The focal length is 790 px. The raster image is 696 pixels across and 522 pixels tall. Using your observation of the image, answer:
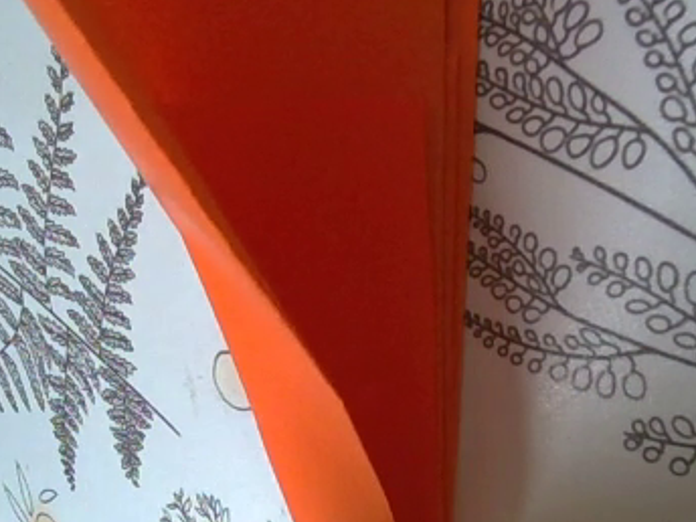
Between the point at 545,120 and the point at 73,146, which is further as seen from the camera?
the point at 73,146

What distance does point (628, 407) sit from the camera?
6.6 centimetres

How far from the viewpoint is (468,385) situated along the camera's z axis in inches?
3.01

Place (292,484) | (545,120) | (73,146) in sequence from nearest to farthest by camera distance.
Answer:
(545,120) → (292,484) → (73,146)

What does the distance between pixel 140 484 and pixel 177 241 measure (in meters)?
0.040

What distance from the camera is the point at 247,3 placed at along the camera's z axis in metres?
0.071

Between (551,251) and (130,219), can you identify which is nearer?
(551,251)

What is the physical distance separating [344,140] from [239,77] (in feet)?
0.035

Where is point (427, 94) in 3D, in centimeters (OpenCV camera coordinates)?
(0.7, -1.4, 7.1)

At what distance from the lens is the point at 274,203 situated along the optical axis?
0.072 metres

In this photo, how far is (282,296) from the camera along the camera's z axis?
2.86 inches

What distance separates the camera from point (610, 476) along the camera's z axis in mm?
68

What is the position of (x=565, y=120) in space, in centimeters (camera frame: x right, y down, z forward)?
(1.8, -1.1, 6.7)

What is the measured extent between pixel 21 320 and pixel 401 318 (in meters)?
0.083

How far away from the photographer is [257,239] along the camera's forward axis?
0.237 ft

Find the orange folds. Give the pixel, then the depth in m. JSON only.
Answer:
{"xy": [302, 128], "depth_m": 0.071}

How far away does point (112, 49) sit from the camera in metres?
0.071
